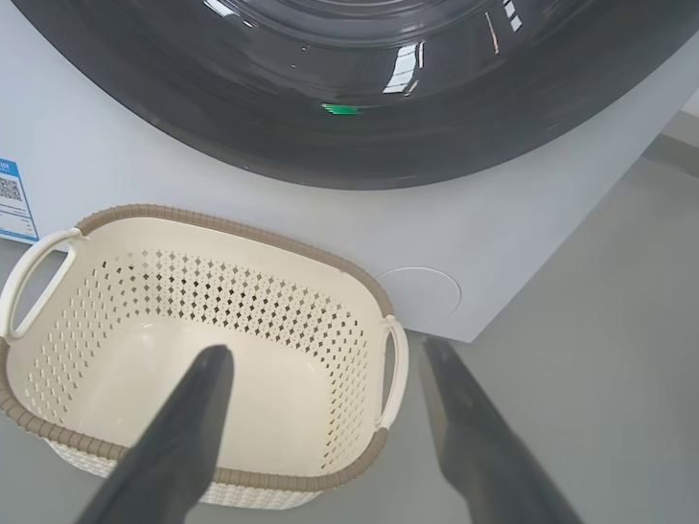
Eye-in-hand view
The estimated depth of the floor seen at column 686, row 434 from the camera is 59cm.
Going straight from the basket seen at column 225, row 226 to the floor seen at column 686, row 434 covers 62cm.
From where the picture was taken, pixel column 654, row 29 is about 26cm away.
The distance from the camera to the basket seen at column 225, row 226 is 42cm.
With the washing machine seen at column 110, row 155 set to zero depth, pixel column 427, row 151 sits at -6cm.
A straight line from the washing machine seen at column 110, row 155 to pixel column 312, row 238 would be 18cm long.
